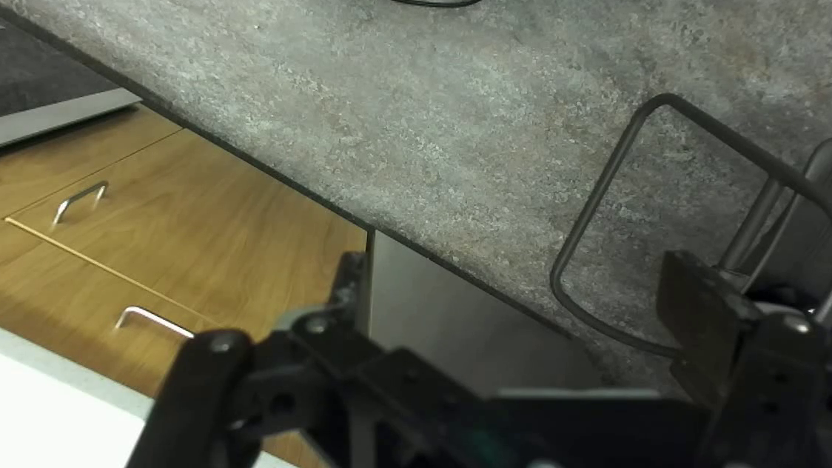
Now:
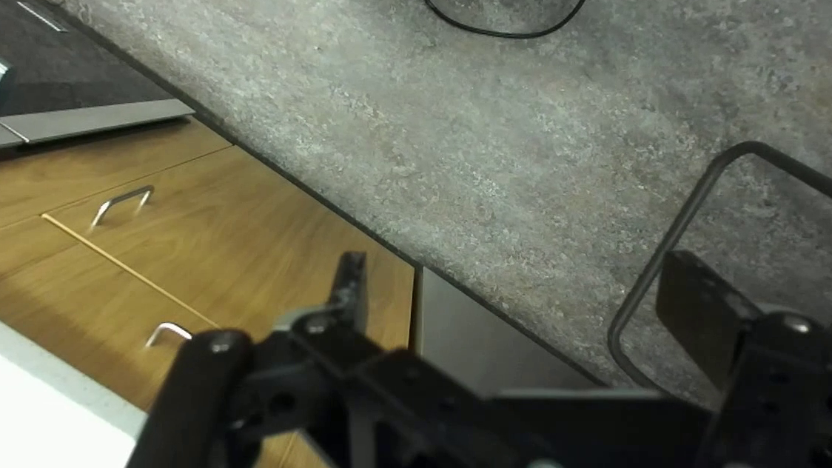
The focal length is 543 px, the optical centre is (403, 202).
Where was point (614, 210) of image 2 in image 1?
[548, 164]
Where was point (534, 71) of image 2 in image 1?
[467, 38]
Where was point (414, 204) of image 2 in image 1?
[363, 171]
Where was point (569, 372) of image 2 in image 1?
[518, 316]
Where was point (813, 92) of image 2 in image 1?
[722, 43]
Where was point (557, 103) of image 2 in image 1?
[491, 67]
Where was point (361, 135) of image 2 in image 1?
[307, 109]
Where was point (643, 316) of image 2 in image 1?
[580, 258]
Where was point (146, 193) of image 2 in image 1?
[101, 188]
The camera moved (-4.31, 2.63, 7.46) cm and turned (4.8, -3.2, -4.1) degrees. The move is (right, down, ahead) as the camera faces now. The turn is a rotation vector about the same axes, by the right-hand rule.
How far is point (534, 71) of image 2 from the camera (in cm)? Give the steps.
Same point in image 1: (467, 38)
Lens distortion: small
Corrected for the turn = (467, 38) rotated by (-4.8, 3.2, 4.1) degrees = (506, 91)
Disparity in x = 506 - 534 = -28 px
Pixels from centre = 506 - 403 = 103 px
Depth = (focal length * move right - pixels from centre * move ahead) / disparity = (543 * (-4.31) - 103 * 7.46) / (-28) = (-2340.33 - 768.38) / (-28) = -3108.71 / (-28) = 111.0 cm
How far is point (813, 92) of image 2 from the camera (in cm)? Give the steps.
Same point in image 1: (722, 43)
Lens distortion: small
Corrected for the turn = (722, 43) rotated by (-4.8, 3.2, 4.1) degrees = (767, 111)
Disparity in x = 767 - 813 = -46 px
Pixels from centre = 767 - 403 = 364 px
Depth = (focal length * move right - pixels from centre * move ahead) / disparity = (543 * (-4.31) - 364 * 7.46) / (-46) = (-2340.33 - 2715.44) / (-46) = -5055.77 / (-46) = 109.9 cm
